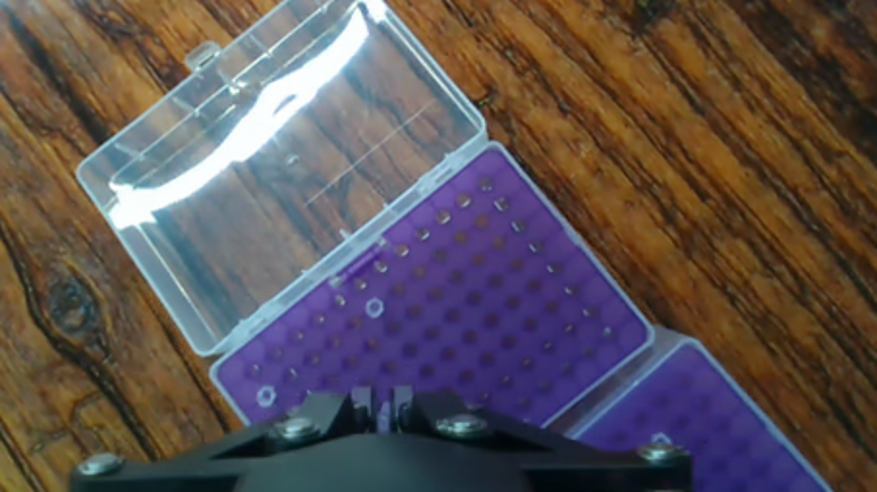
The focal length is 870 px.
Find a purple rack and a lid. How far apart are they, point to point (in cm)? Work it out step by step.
Purple rack: pixel (480, 309), depth ~ 28.1 cm
Lid: pixel (317, 114), depth ~ 33.3 cm
Difference across the image ~ 8.7 cm
Depth difference = 33.3 - 28.1 = 5.2 cm
Straight-line distance = sqrt(difference across the image**2 + depth difference**2) = sqrt(8.7**2 + 5.2**2) = 10.1 cm
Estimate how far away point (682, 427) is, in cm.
27.4
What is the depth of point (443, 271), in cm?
28.3
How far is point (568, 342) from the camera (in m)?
0.279
